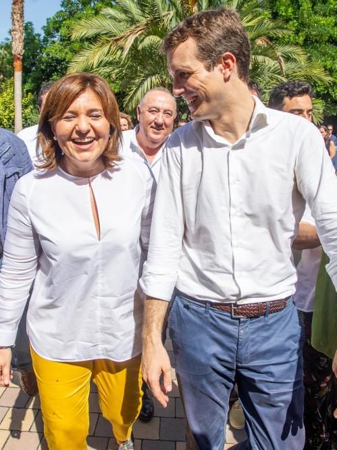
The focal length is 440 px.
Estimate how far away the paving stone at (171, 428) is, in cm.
288.3
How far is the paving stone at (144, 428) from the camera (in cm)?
287.9
